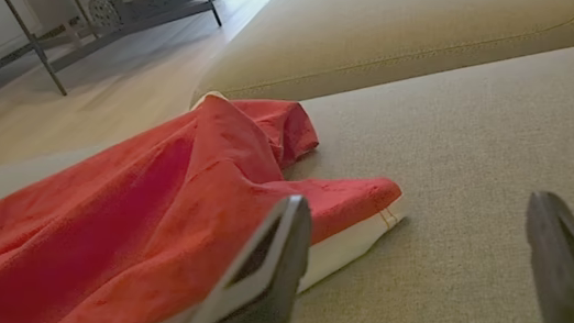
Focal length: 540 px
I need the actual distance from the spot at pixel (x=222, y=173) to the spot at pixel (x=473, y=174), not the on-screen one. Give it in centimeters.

Close to 13.7 centimeters.

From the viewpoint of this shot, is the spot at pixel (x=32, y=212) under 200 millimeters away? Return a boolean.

False

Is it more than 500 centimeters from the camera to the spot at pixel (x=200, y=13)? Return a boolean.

False

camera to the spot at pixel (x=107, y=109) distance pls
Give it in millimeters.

It's about 1841 millimeters away.

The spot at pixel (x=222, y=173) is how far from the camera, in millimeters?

Depth: 256 millimeters.

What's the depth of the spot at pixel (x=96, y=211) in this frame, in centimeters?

I'd say 28.9 centimeters.

